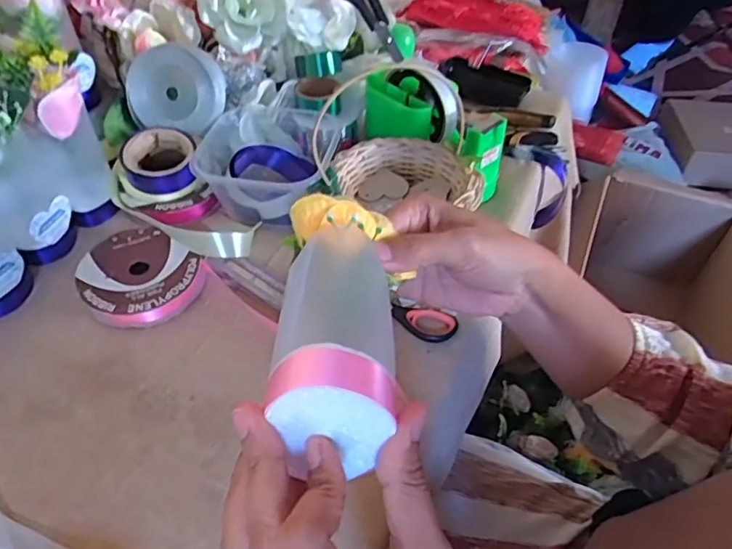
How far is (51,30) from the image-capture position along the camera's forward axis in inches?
17.87

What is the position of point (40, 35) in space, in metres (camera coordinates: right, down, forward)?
(-0.263, -0.193, 0.451)

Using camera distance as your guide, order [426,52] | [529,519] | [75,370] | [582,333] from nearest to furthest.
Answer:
[582,333]
[75,370]
[529,519]
[426,52]

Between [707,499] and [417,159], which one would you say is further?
[417,159]

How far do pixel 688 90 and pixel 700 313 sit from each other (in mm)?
1061

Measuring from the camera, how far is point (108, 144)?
508 mm

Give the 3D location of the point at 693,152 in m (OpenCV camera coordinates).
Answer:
(0.843, -0.313, 1.437)

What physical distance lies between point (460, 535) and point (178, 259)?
12.53 inches

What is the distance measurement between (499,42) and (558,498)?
808 mm

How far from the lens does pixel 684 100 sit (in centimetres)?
169.1

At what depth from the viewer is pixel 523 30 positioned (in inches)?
41.91

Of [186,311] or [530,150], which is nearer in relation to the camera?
[186,311]

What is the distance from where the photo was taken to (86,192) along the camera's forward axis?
0.507 meters

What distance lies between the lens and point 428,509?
204mm

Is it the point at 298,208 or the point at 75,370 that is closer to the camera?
the point at 298,208

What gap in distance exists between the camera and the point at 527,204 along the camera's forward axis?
0.561 m

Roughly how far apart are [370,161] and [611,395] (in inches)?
11.23

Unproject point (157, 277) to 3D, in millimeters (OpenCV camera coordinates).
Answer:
(-165, 2, 443)

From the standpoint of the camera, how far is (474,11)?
1099 mm

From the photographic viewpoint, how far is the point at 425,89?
51.4cm

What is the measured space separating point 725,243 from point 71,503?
1081 mm

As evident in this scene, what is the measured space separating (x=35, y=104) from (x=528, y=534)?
0.511 metres

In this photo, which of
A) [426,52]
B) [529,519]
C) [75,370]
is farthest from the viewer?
[426,52]
